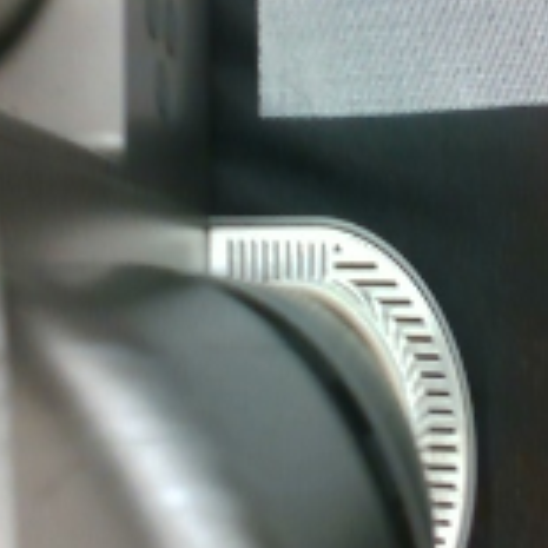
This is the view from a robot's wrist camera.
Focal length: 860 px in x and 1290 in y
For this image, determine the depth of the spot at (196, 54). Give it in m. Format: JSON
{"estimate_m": 0.414}

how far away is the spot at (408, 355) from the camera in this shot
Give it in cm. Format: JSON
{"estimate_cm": 40.2}

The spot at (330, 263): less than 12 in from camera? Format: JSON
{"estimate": false}

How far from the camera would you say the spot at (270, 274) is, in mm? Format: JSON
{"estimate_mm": 419}

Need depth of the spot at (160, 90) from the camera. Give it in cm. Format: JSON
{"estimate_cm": 35.9}

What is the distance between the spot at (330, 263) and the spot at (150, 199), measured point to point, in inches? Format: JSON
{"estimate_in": 4.0}

